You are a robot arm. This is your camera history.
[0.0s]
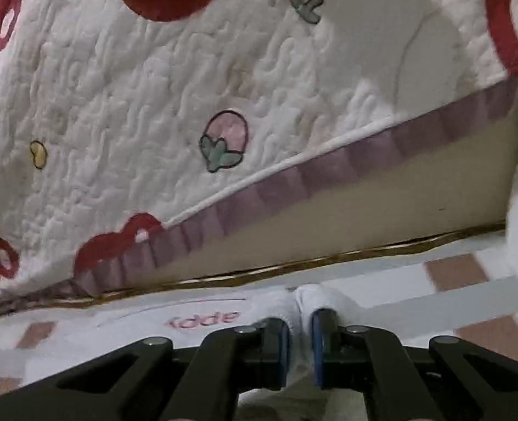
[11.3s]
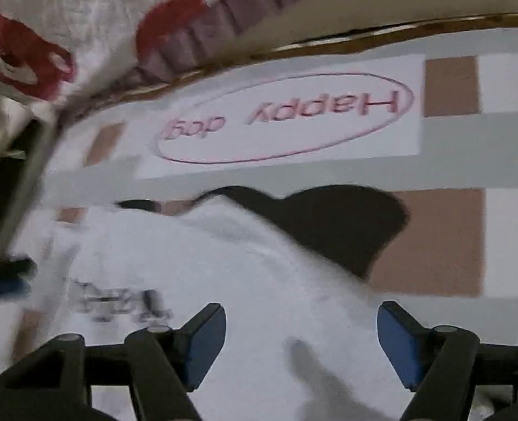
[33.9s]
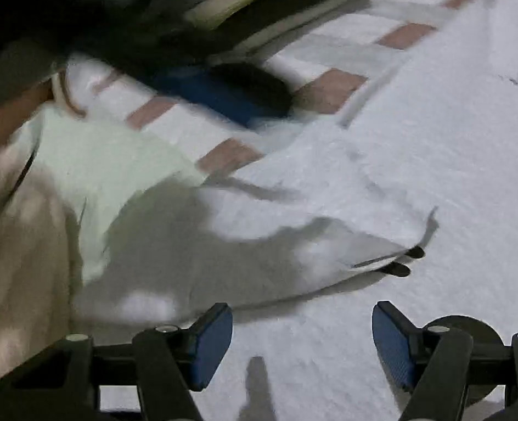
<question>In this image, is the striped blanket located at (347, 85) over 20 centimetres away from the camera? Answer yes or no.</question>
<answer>yes</answer>
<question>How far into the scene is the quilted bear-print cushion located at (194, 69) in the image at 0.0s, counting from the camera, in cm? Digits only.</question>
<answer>46.4</answer>
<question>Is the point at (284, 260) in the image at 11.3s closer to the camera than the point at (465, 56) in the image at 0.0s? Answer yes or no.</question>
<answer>yes</answer>
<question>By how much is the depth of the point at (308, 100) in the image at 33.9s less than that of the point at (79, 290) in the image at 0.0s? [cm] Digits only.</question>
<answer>21.2</answer>
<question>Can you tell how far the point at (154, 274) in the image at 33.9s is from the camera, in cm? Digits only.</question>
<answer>29.2</answer>
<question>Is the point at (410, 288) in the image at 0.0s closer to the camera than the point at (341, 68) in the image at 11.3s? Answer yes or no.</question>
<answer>no</answer>
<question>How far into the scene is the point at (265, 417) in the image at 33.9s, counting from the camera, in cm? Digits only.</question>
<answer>19.8</answer>
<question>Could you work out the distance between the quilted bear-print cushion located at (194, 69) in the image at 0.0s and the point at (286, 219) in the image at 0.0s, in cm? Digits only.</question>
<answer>22.2</answer>
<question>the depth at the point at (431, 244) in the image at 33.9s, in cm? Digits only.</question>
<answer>23.6</answer>
